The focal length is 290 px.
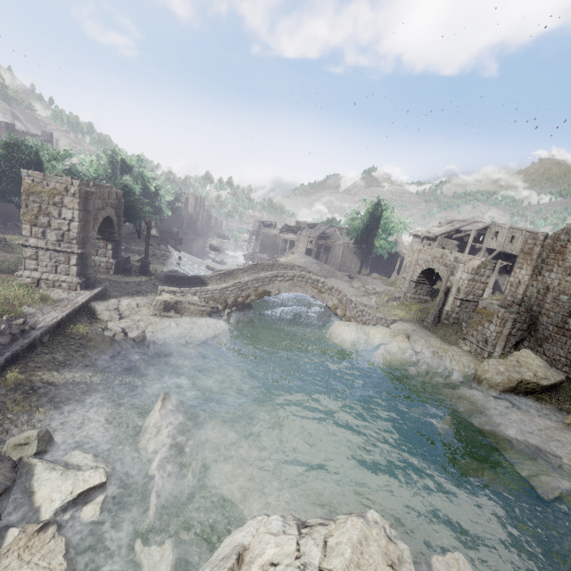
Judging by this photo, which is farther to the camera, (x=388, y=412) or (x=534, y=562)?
(x=388, y=412)

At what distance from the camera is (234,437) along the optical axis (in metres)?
10.7

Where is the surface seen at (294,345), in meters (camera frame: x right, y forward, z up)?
(0.69, 21.02, -4.43)

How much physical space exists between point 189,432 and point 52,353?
632 cm

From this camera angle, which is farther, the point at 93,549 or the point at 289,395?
the point at 289,395

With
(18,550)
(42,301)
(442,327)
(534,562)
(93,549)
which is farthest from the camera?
(442,327)

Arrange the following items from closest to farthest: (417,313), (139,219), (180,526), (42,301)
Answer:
(180,526) → (42,301) → (417,313) → (139,219)

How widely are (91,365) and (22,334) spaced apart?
9.19ft

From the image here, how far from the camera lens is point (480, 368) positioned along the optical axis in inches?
668

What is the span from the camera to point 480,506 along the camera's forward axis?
33.2 feet

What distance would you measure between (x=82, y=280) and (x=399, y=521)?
18.8 meters

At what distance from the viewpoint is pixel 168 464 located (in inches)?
329

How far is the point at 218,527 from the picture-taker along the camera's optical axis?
7.83 metres

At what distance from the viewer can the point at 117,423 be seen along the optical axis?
9586 millimetres

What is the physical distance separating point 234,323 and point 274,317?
18.0 ft

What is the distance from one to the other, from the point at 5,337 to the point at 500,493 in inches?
760

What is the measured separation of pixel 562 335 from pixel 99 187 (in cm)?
3061

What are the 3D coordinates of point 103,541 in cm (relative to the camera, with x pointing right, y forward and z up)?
(-410, 644, -577)

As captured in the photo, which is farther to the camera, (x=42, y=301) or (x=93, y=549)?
(x=42, y=301)

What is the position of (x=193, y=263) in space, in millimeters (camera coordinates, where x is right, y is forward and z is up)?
(-13787, 42625, 3263)

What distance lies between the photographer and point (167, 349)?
14.8 metres

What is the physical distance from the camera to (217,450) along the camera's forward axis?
394 inches

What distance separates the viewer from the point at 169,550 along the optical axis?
668 centimetres
